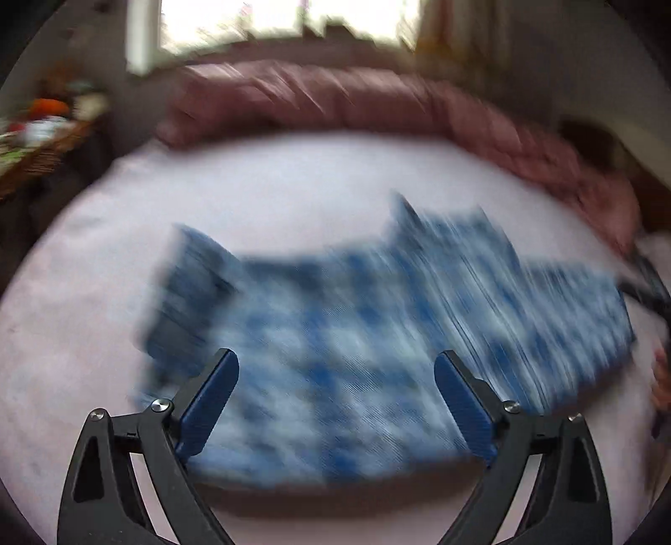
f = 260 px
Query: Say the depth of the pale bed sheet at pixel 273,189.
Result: About 0.376 m.
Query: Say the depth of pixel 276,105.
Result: About 0.598 m.
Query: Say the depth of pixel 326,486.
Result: About 0.107 m.
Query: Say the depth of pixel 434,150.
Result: About 0.623 m.
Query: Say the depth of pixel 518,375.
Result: About 0.150 m.
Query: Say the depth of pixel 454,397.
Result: About 0.087 m.
